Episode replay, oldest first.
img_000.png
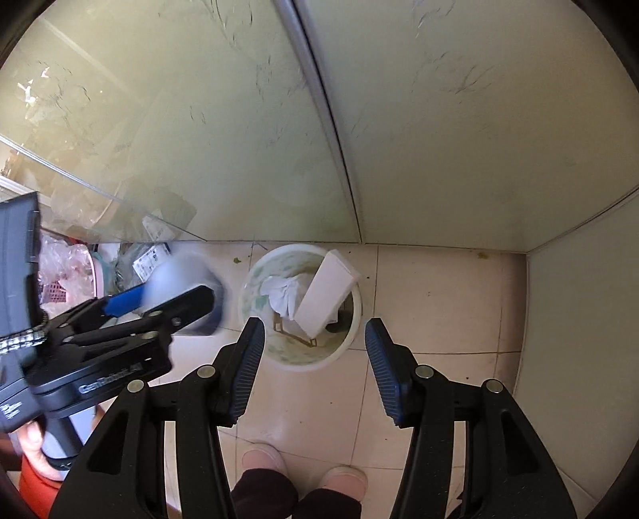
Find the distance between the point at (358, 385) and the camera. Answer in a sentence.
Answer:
Relative to the camera, the point at (358, 385) sits at a depth of 18.3 inches.
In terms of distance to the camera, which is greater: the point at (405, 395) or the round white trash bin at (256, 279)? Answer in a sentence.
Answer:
Measured from the camera, the farther of the point at (405, 395) and the round white trash bin at (256, 279) is the round white trash bin at (256, 279).
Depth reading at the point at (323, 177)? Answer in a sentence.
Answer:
The photo places the point at (323, 177) at a depth of 7.5 inches.
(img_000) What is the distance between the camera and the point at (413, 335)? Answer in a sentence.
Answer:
The camera sees the point at (413, 335) at a depth of 16.5 inches.
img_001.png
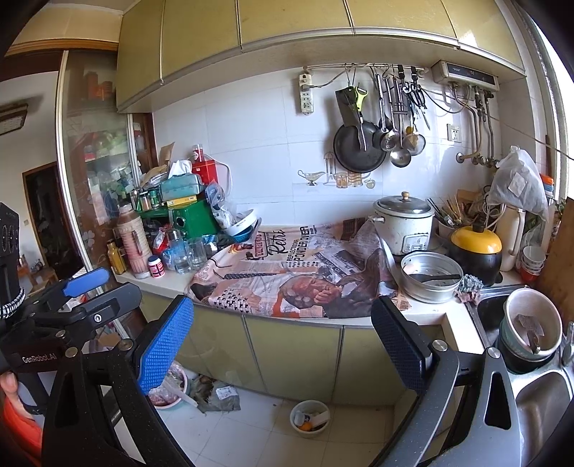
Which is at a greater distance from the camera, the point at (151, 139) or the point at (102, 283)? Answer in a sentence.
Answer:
Seen from the camera, of the point at (151, 139) and the point at (102, 283) the further one is the point at (151, 139).
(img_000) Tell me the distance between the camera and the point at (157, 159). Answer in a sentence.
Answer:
Looking through the camera, the point at (157, 159) is about 6.4 inches away.
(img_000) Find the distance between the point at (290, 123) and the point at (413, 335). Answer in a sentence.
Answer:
distance from the point at (290, 123) to the point at (413, 335) is roughly 16.4 inches
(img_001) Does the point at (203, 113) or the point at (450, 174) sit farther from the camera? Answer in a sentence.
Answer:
Out of the point at (203, 113) and the point at (450, 174), the one further from the camera is the point at (203, 113).
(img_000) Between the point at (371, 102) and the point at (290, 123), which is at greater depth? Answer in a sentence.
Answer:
In terms of distance to the camera, between the point at (371, 102) and the point at (290, 123) the larger belongs to the point at (290, 123).
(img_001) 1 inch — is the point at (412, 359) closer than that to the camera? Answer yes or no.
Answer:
No
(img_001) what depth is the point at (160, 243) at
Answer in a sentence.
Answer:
The distance from the camera to the point at (160, 243) is 33.9 inches.
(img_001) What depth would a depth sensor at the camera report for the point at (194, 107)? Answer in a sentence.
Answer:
Measured from the camera, the point at (194, 107) is 40.3 inches away.
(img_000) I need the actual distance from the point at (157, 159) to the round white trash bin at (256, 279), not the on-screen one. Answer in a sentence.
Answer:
A string stretched from the point at (157, 159) to the round white trash bin at (256, 279) would measure 9.2 inches.
